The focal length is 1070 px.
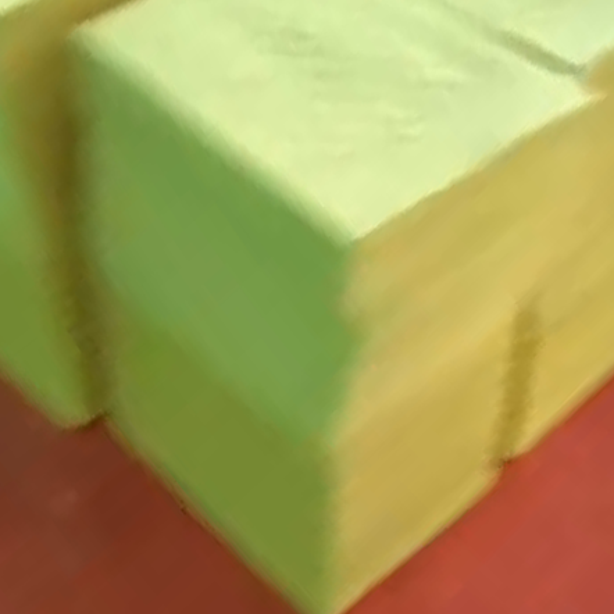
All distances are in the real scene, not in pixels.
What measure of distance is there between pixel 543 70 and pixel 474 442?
0.608 ft

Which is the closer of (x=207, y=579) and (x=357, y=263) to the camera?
(x=357, y=263)

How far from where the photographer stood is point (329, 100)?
38.4 centimetres

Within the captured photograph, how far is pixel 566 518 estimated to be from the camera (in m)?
0.521

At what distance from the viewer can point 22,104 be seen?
0.433m

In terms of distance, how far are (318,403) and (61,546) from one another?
0.583 ft

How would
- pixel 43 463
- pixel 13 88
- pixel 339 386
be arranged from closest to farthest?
pixel 339 386
pixel 13 88
pixel 43 463

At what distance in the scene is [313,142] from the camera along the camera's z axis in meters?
0.370

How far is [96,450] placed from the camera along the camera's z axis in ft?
1.734

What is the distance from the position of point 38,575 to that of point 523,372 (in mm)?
246

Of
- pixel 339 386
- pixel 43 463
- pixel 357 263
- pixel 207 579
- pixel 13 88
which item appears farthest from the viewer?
pixel 43 463

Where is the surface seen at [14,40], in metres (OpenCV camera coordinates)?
(-0.113, -0.103, 0.417)

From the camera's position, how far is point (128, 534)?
496 mm

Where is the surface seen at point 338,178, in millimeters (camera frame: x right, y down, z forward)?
(10, -42, 352)

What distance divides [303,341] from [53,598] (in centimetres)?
19.7

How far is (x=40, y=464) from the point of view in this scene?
52.6cm

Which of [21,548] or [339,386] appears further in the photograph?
[21,548]

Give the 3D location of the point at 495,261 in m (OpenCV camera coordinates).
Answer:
(0.072, -0.017, 0.416)

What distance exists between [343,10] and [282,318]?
0.124 metres

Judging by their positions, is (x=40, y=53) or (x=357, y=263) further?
(x=40, y=53)

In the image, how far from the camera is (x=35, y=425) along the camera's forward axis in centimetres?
54.3

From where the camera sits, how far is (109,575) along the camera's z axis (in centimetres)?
48.6

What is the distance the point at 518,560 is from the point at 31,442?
0.246 metres
